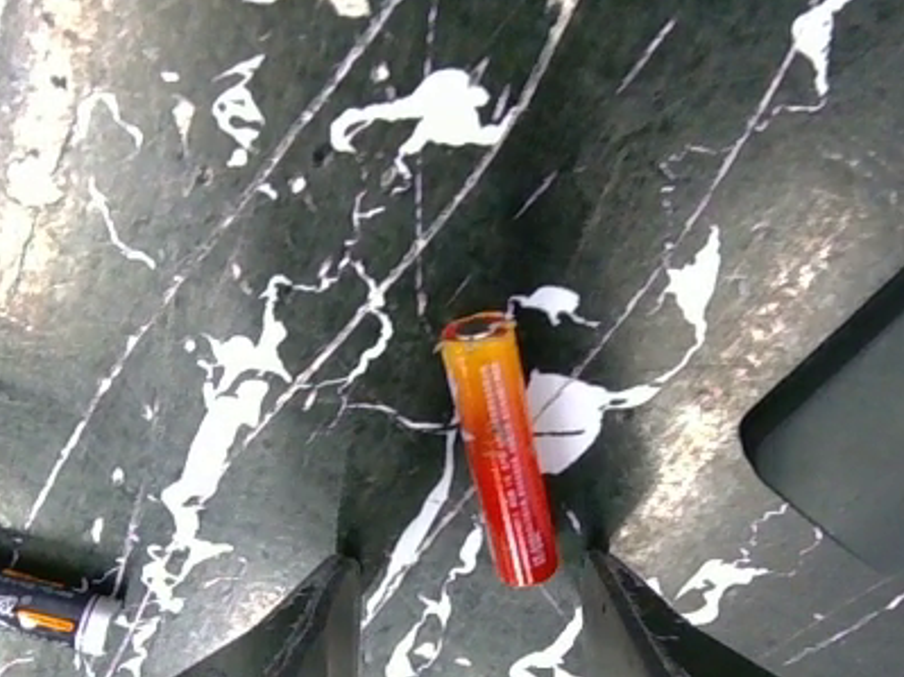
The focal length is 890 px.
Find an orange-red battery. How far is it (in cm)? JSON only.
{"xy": [479, 343], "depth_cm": 12.0}
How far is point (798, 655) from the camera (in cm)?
16.2
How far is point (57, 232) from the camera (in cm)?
12.1
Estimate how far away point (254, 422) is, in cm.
13.6
